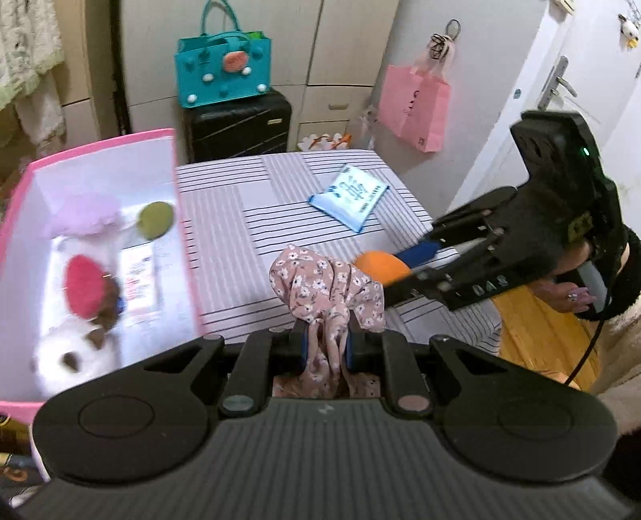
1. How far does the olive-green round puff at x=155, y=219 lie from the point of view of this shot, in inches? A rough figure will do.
12
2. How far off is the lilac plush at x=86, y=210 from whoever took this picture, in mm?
226
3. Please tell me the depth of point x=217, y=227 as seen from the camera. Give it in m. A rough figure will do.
0.35
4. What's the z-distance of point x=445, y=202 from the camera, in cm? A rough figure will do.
101
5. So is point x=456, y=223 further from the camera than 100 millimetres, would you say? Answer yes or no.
Yes.
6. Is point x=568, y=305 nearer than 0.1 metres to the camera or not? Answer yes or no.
No.
